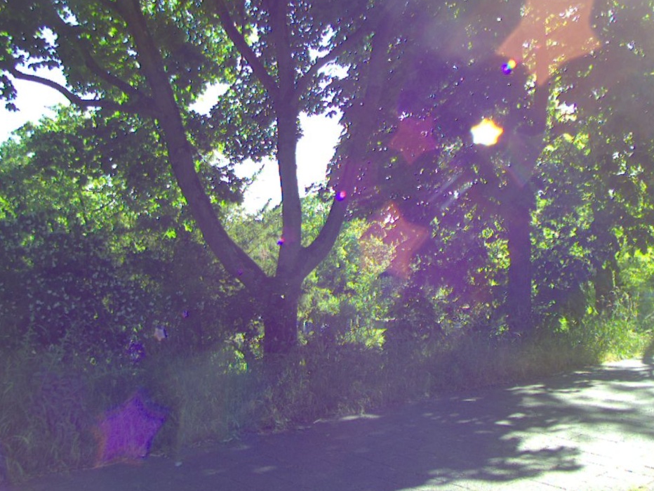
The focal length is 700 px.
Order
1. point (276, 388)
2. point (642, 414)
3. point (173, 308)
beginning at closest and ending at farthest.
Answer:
point (276, 388) < point (642, 414) < point (173, 308)

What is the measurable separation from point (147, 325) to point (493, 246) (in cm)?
1036

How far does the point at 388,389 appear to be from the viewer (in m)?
7.69

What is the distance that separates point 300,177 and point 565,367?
4679mm

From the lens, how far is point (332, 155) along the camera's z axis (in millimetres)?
13896

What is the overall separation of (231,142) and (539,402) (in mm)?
8186

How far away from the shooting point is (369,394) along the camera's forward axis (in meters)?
7.52

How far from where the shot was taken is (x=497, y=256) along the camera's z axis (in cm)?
1703

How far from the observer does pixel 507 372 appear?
381 inches

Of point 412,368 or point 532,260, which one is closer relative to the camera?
point 412,368

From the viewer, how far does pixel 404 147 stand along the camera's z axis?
12.6m

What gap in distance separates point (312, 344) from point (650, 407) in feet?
12.4

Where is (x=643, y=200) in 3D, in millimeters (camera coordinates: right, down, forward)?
(6177, -837, 15209)

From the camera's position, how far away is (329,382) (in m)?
7.01

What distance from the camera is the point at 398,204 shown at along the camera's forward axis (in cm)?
1280

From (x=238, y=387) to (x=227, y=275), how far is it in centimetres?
323

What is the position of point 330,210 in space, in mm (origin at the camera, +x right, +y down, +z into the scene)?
(24, -459, 9794)

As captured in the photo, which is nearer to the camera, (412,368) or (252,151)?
(412,368)

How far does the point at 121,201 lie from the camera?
1574 cm

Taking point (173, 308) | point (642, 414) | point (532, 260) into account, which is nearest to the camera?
point (642, 414)

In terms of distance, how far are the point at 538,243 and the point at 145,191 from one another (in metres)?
8.63

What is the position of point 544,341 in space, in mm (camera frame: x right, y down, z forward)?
(3219, 1416, 11166)
